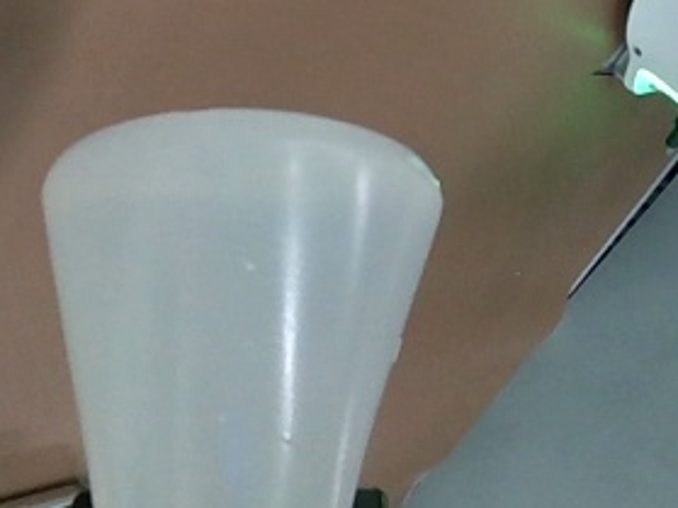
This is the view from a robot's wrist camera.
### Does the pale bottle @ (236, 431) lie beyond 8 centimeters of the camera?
yes

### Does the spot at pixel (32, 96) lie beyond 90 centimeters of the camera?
no

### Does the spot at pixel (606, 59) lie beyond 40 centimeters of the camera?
yes

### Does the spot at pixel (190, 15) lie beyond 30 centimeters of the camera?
yes

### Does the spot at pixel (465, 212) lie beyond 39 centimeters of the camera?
yes

